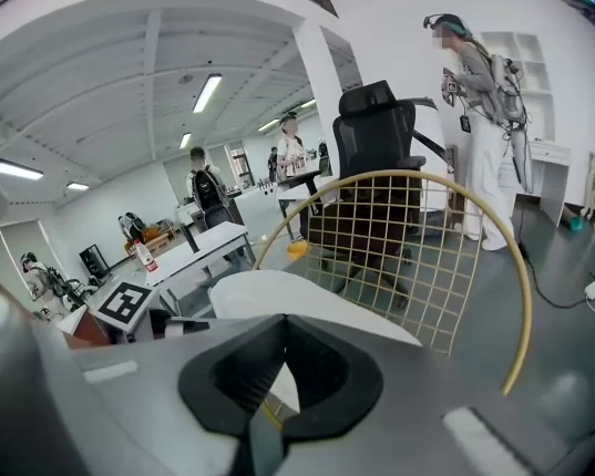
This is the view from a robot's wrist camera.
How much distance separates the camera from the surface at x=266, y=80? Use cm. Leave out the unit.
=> 262.5
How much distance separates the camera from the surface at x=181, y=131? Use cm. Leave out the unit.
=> 340.4
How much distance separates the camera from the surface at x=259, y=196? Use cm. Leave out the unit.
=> 403.7
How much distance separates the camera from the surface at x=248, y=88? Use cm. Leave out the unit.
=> 266.2
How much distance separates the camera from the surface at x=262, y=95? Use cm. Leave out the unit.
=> 328.3
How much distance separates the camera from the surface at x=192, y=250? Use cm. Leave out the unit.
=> 96.1
